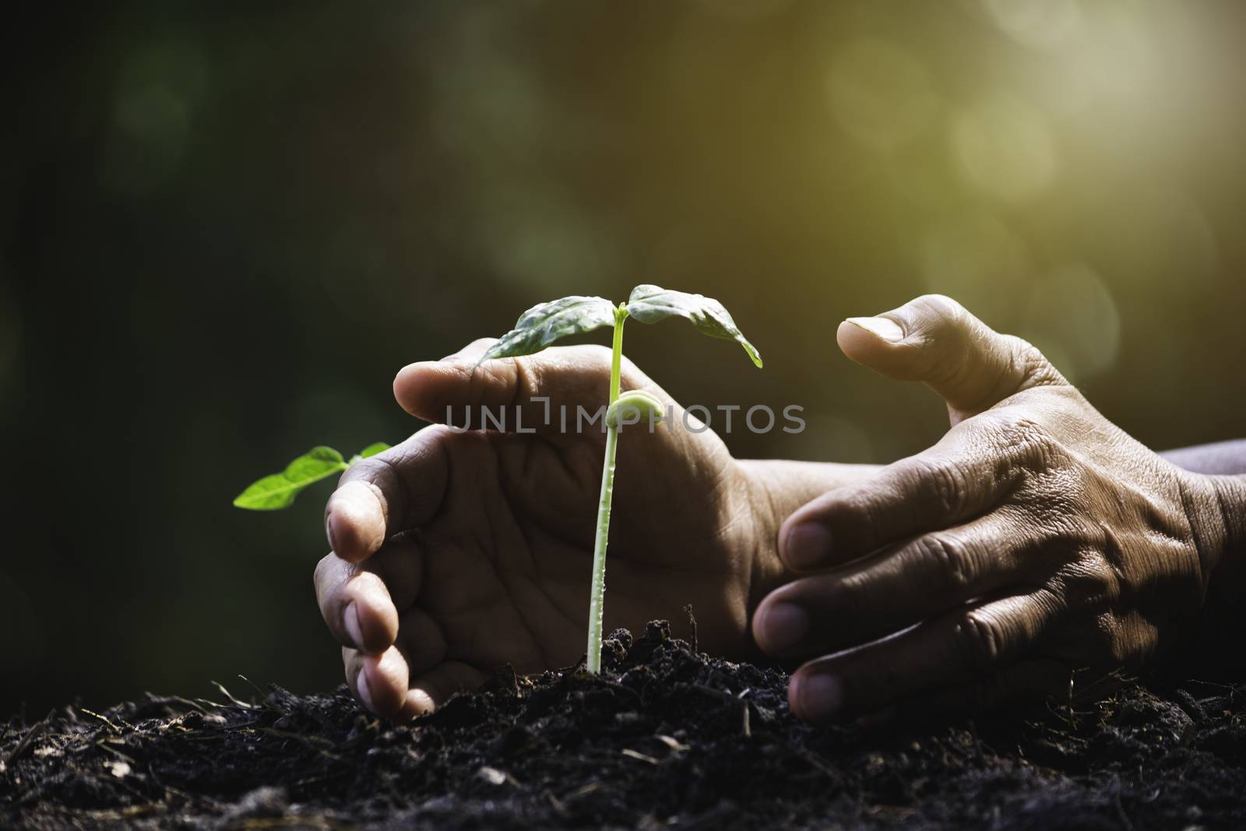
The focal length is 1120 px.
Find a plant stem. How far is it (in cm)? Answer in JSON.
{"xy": [603, 510], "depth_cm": 38.3}
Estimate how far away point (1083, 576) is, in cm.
40.6
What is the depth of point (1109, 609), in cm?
41.6
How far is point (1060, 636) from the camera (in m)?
0.400
